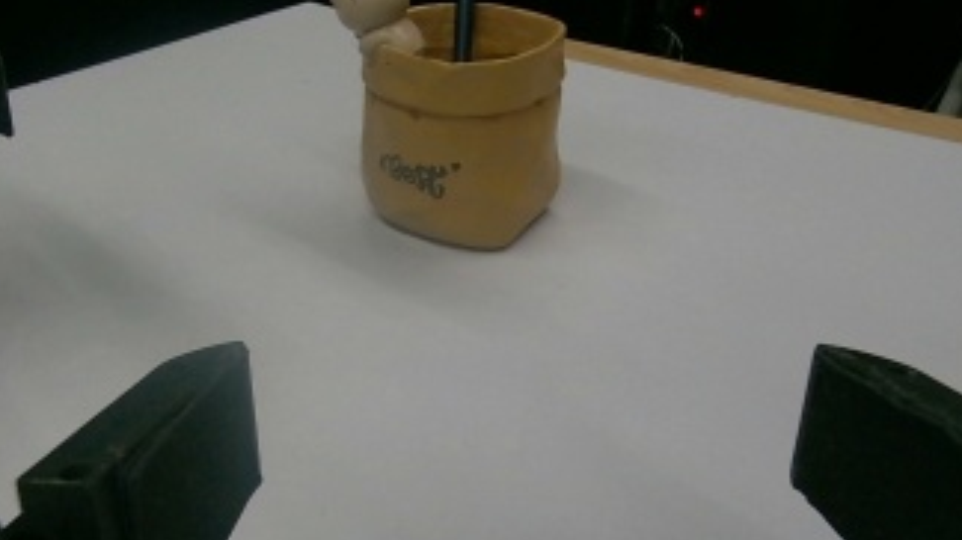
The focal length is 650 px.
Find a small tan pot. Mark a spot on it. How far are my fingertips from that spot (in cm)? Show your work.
Where the fingertips would meet: at (519, 387), depth ≈ 11.2 cm
Small tan pot: at (461, 164), depth ≈ 24.1 cm
Forward = object depth - fingertip depth = 24.1 - 11.2 = 12.9 cm
Right of the fingertips ≈ -1.1 cm
Down from the fingertips ≈ -7.6 cm
Distance = √(forward² + right² + down²) = √(12.9² + (-1.1)² + (-7.6)²) = 15.0 cm
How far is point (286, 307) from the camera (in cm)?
24.5
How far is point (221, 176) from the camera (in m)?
0.330
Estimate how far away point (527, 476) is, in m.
0.183
